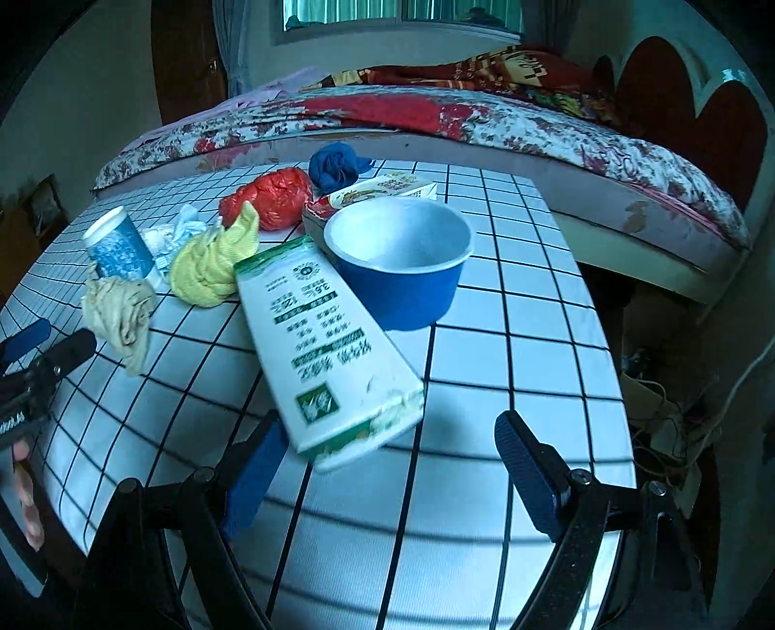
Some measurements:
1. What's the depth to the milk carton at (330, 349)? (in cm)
I'd say 11.9 cm.
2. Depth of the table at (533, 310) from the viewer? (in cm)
Roughly 18.0 cm.
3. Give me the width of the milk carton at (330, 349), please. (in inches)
Roughly 2.1 in.
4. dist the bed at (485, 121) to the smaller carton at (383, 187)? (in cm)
It comes to 29.9 cm.
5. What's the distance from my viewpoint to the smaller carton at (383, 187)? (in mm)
233 mm.
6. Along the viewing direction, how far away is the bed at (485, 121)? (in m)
The depth is 0.369 m.
